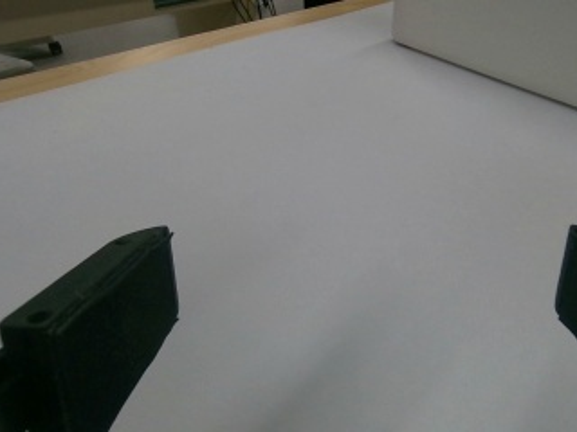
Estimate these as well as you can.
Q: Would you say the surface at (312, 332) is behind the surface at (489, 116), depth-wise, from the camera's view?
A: no
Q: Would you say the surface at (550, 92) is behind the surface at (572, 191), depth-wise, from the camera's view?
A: yes
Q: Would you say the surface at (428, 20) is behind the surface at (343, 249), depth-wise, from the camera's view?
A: yes
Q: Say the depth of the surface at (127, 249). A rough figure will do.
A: 3 inches
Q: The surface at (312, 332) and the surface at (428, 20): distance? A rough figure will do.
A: 14 inches
